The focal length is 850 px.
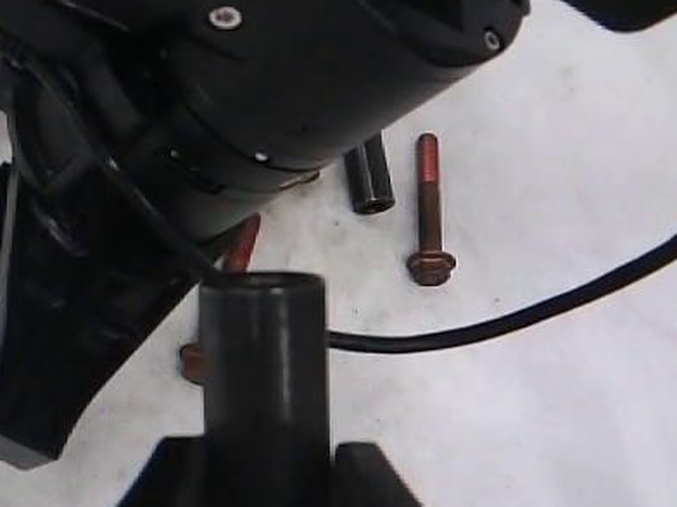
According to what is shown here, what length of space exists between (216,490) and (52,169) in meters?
0.099

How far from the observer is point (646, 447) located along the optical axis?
0.398 metres

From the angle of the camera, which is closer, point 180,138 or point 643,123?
point 180,138

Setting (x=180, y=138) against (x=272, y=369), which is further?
(x=180, y=138)

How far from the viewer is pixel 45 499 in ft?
0.878

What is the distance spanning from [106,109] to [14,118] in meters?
0.033

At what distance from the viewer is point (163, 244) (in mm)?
196

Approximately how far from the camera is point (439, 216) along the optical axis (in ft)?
1.230

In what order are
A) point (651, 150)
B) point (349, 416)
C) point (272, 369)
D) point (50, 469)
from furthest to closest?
1. point (651, 150)
2. point (349, 416)
3. point (50, 469)
4. point (272, 369)

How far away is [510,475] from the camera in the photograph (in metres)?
0.358

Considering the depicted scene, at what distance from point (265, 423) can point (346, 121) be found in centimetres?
6.6

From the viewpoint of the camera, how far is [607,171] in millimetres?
448

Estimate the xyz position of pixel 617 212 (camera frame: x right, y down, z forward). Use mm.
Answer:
(137, -20, 441)

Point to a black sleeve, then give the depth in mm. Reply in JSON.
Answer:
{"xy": [266, 381], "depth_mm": 113}

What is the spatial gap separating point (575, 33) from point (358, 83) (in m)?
0.358

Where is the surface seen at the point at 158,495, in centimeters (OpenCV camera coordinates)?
(-2.0, 2.7, 9.5)

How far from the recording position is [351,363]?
0.339m

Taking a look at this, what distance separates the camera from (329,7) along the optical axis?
136 mm
